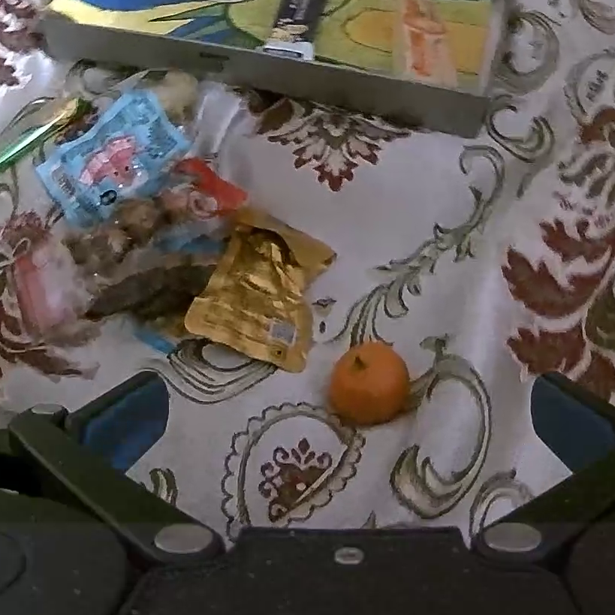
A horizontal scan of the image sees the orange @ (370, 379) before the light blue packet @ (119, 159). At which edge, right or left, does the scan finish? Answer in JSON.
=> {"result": "left"}
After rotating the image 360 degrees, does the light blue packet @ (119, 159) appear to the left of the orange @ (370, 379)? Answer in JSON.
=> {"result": "yes"}
